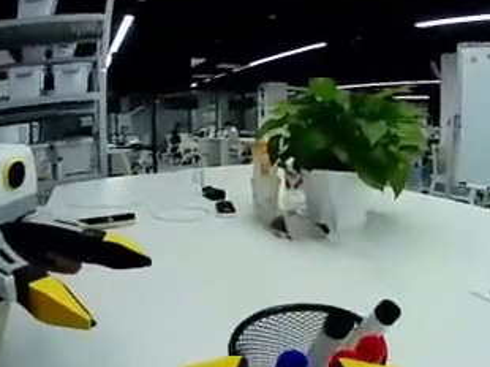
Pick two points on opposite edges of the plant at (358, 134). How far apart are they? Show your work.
Real size ≈ 35.8 cm
Opposite edges: (273, 112), (422, 151)
Size in pixels = √((422 - 273)² + (151 - 112)²) = 154 px
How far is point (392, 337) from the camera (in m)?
0.336
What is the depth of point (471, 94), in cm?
117.1
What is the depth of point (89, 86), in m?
2.034
